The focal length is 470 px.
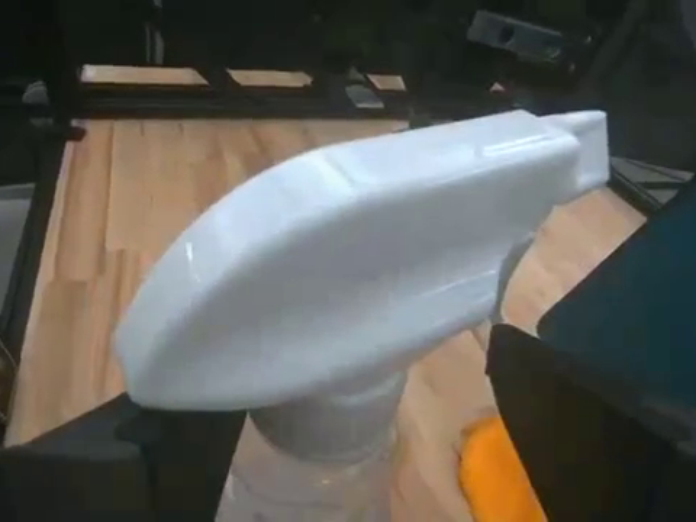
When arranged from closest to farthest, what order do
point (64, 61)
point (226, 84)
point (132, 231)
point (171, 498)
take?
point (171, 498) < point (132, 231) < point (64, 61) < point (226, 84)

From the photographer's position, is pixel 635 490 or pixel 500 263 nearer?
pixel 635 490

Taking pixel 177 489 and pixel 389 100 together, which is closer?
pixel 177 489

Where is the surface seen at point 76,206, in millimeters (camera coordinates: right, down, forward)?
(-279, -56, 468)

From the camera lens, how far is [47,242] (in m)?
0.424

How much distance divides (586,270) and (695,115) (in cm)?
40.7

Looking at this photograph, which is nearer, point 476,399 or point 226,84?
point 476,399

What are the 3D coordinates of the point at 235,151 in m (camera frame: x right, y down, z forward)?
(-0.146, -0.142, 0.604)

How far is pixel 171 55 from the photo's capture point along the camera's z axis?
0.674 m

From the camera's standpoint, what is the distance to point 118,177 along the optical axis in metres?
0.520

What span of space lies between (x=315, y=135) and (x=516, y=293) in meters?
0.359

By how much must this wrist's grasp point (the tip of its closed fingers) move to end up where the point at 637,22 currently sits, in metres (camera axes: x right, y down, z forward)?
(0.092, -0.099, 0.053)

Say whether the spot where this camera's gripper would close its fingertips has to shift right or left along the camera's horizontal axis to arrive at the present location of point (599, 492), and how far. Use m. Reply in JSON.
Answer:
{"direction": "right", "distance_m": 0.033}

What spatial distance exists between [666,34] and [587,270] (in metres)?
0.413

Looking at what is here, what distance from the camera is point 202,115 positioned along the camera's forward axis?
0.657 meters

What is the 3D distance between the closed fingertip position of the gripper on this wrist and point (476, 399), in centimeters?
29.9

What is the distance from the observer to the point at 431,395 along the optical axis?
1.226 feet

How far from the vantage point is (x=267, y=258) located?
6.2 cm

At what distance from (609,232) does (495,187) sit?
610 mm

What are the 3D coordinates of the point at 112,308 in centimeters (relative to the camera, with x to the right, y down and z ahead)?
(-19.6, 3.9, 38.0)

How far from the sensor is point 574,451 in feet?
0.252

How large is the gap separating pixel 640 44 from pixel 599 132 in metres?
0.105

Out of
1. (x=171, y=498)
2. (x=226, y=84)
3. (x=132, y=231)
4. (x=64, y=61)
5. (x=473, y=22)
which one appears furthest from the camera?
(x=226, y=84)

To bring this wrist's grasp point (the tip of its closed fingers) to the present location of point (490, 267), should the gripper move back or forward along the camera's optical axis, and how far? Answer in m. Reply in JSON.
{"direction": "back", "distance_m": 0.021}

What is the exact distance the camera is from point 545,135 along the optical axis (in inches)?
3.23

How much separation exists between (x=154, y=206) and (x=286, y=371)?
0.469 meters

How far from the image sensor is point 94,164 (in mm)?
532
